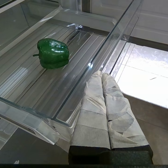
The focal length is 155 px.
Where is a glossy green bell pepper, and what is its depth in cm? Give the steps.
Location: (53, 53)
Opposite edges: (38, 50), (68, 60)
Apparent size = √((68 − 38)² + (60 − 50)²) = 32 px
Actual size ≈ 8.2 cm
Distance from the camera = focal length × actual size / apparent size = 155 × 8.2 / 32 = 39.7 cm
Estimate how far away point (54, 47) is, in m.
0.396
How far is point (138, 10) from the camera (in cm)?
46.7
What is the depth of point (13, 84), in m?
0.413
